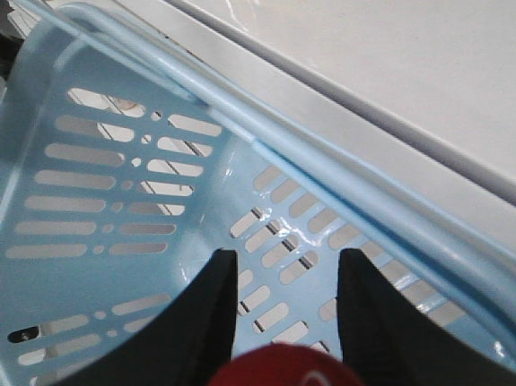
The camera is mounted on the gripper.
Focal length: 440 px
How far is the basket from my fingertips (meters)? 0.206
